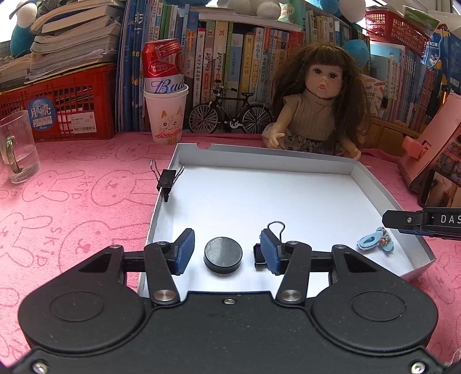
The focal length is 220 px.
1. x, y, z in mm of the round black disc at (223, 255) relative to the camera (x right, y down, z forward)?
(-5, 63, 175)
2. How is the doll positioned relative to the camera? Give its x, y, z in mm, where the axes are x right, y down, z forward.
(159, -133, 333)
